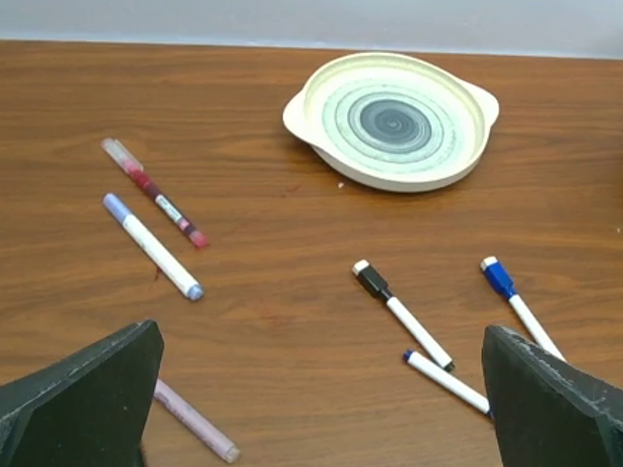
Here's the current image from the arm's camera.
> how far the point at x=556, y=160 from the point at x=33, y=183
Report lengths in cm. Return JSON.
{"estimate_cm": 49}
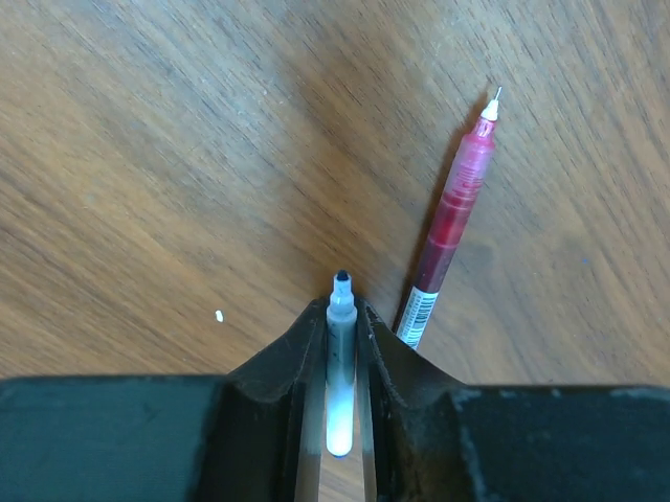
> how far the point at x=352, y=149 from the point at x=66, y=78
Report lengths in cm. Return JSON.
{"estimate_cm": 8}
